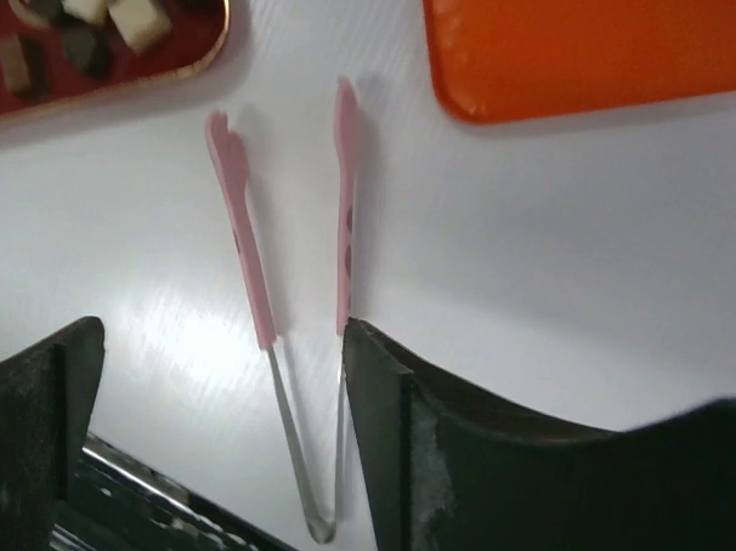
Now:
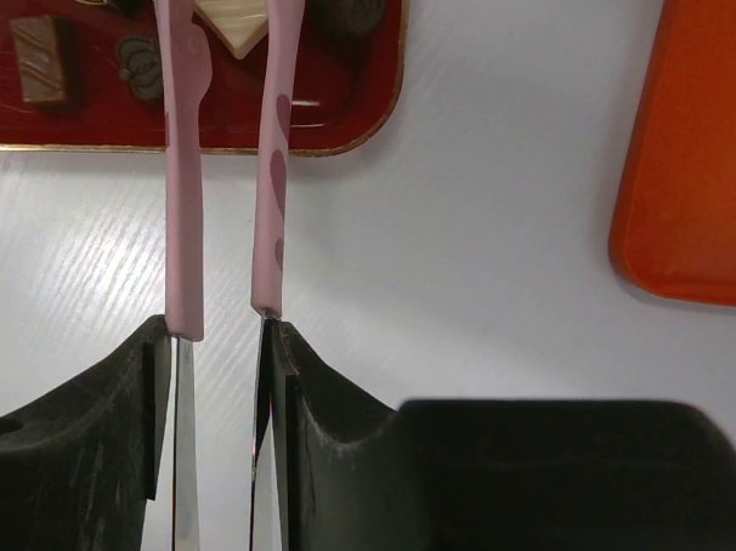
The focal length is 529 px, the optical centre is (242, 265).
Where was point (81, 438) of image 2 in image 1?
on the gripper
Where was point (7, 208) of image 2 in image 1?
[10, 174]
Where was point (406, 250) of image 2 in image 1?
[278, 140]
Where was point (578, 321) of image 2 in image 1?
[431, 167]
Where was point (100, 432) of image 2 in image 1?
on the gripper
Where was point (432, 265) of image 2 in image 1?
[301, 147]
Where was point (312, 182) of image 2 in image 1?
[201, 106]
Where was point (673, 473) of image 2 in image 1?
on the gripper
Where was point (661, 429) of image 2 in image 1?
on the gripper
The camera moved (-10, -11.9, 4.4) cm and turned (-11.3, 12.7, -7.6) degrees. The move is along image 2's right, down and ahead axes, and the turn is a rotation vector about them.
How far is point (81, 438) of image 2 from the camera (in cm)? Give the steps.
In image 1: it moves with the camera, so can't triangulate
Depth by eye ≈ 6.7 cm
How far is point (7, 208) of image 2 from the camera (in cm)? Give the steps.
In image 1: (10, 174)
Lens distortion: small
Without the rotation = (10, 174) rotated by (11.3, -12.7, 7.6) degrees = (-145, -7)
Shift in y = -7 - 208 = -215 px
Pixels from centre = -7 - 265 = -272 px
Depth = (focal length × move down - pixels from centre × move ahead) / shift = (529 × (-11.9) - (-272) × 4.4) / (-215) = (-6295.1 - (-1196.8)) / (-215) = -5098.3 / (-215) = 23.7 cm
